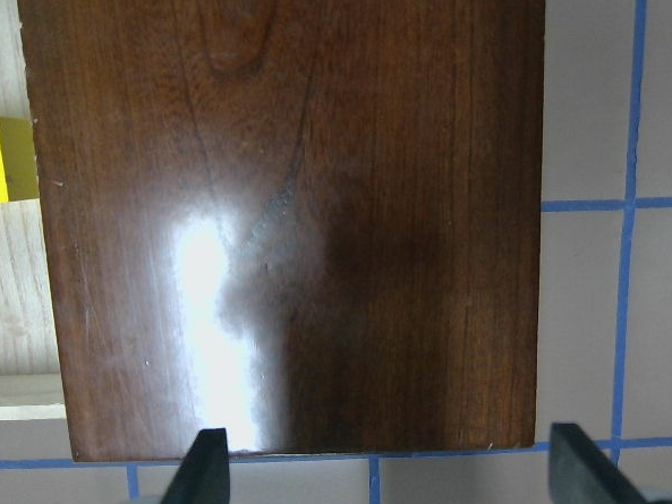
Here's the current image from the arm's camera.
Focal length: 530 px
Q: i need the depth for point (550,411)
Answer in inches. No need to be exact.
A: approximately 20 in
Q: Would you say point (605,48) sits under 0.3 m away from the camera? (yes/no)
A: no
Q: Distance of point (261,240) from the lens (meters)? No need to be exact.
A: approximately 0.27 m
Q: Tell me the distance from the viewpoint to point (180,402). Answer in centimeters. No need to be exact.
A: approximately 29 cm
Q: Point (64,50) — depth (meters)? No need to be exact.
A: approximately 0.26 m
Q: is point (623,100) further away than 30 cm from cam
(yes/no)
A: yes
